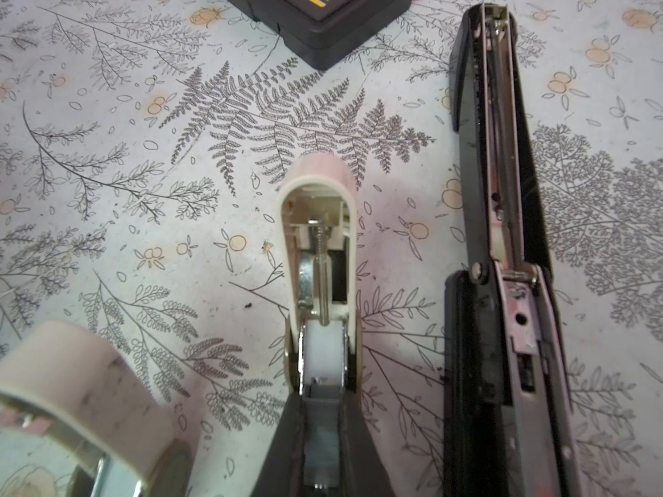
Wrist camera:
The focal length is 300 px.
If I'm looking through this camera, how far away is the spot at pixel 105,433? Reply in plain English. Answer: The estimated depth of the spot at pixel 105,433 from the camera is 7.2 centimetres.
I want to know how far the spot at pixel 3,336 is from the black stapler @ 503,304. Reply in plain English. Answer: As the crow flies, the spot at pixel 3,336 to the black stapler @ 503,304 is 21.1 centimetres.
Taking the cream stapler @ 315,183 as the reference, how far behind it is the black stapler @ 503,304 in depth? Reply in plain English. Answer: The depth of the black stapler @ 503,304 exceeds that of the cream stapler @ 315,183 by 2.6 centimetres.
The spot at pixel 592,256 is how far from the camera? Reply in plain English. Answer: The range from the camera to the spot at pixel 592,256 is 13.7 centimetres.
which is deeper the spot at pixel 574,79 or the spot at pixel 17,476
Reply in plain English. Answer: Between the spot at pixel 17,476 and the spot at pixel 574,79, the one that lies farther from the camera is the spot at pixel 574,79.
